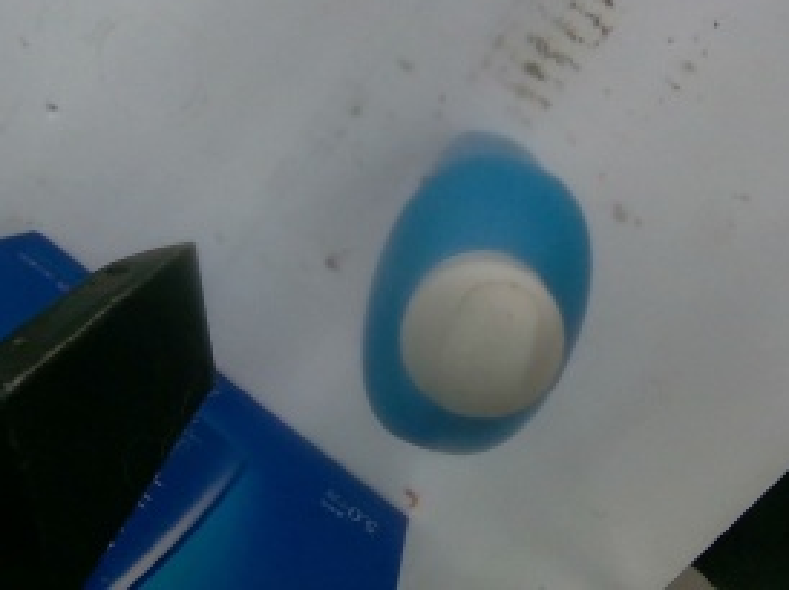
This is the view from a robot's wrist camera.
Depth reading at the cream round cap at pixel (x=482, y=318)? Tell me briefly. 11.8 cm or so.
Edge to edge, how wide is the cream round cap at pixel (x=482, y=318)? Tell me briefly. About 3.2 cm across.
